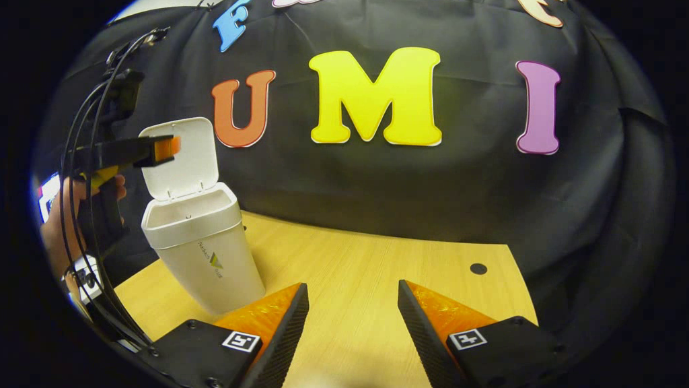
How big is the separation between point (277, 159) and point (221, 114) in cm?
34.6

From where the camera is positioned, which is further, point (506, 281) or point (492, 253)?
point (492, 253)

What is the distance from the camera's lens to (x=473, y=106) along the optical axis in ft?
1.355

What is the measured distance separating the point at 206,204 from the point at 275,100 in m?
0.408

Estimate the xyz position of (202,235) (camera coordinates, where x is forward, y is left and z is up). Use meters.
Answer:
(0.325, 0.260, -0.086)

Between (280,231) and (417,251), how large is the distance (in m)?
0.476

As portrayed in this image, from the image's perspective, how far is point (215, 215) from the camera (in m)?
0.336

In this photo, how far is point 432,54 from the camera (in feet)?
1.309

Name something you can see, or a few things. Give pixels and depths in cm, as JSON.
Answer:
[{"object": "wooden desktop", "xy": [366, 293], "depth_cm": 46.3}, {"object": "white garbage bin", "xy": [203, 249], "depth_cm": 32.9}]

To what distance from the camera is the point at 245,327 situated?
82 mm

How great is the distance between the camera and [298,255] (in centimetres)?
61.5

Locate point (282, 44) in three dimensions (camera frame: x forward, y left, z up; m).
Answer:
(0.515, 0.207, 0.545)

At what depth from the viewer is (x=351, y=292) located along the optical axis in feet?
1.545

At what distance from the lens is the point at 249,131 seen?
667 mm

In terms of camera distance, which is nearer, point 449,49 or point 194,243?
point 194,243

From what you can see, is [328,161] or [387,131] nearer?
[387,131]

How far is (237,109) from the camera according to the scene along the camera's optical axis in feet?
2.132

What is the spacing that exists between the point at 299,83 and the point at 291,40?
0.628ft
